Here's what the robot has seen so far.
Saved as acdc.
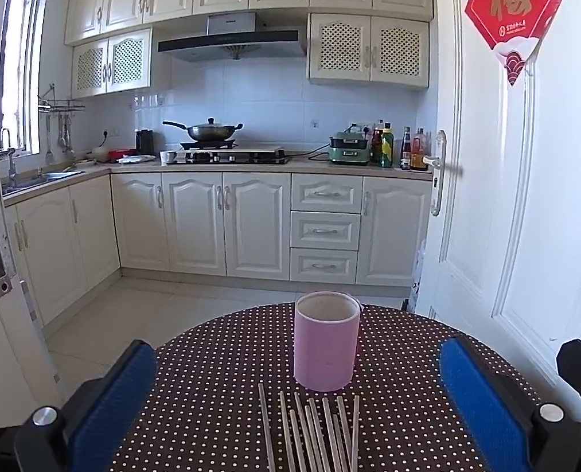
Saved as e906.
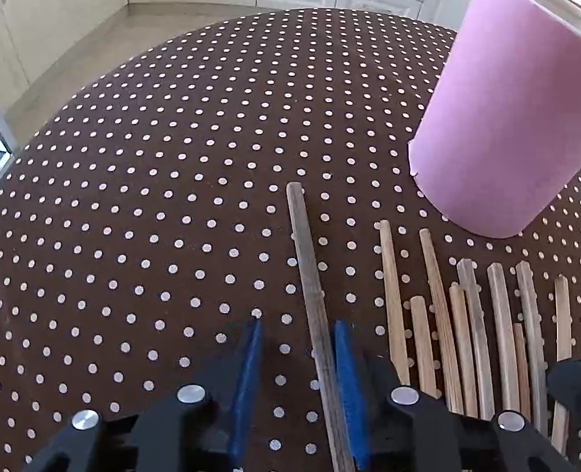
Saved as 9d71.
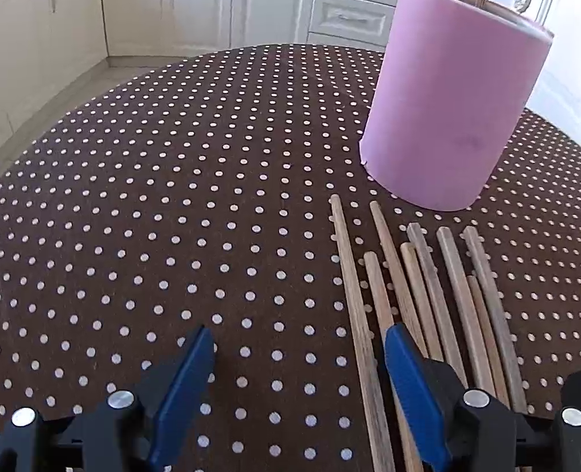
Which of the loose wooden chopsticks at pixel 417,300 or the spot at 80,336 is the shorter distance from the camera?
The spot at 80,336.

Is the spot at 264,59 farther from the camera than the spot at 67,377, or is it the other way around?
The spot at 264,59.

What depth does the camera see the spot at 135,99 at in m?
About 0.23 m.

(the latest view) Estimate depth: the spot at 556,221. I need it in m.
About 0.19 m.

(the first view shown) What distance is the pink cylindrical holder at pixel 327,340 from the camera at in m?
About 0.40 m.

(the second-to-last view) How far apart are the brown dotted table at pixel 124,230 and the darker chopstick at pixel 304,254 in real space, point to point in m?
About 0.08 m.

